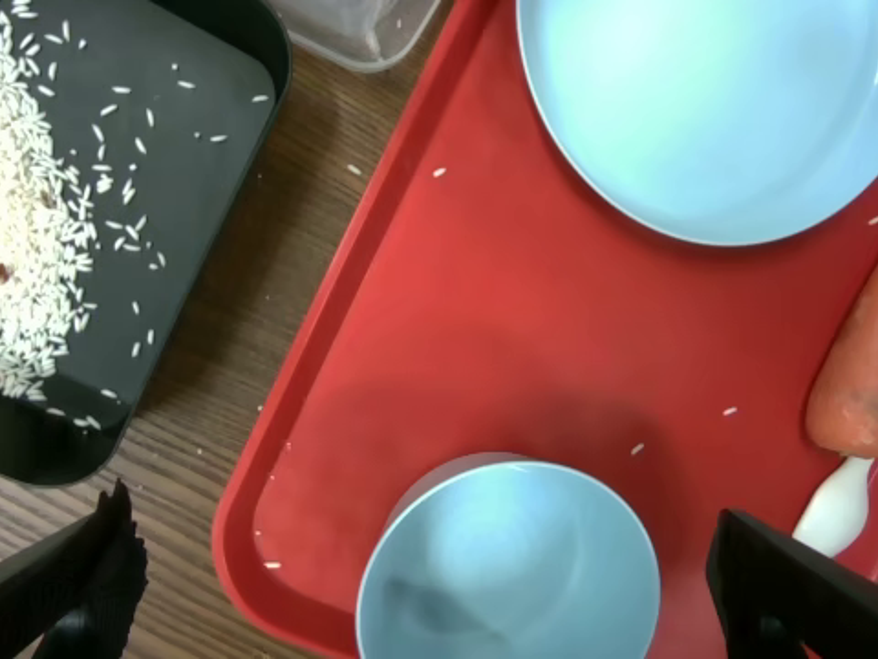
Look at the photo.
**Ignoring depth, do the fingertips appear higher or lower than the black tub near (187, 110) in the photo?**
lower

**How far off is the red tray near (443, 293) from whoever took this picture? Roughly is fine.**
approximately 26 cm

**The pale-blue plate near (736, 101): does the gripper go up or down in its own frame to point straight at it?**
up

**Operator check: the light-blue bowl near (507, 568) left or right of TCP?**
right

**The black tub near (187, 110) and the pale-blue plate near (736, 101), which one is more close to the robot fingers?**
the black tub

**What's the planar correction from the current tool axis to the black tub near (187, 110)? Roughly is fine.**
left 9 cm, then up 5 cm

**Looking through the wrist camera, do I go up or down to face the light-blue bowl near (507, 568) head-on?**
down

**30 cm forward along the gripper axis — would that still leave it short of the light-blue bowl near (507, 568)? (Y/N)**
N

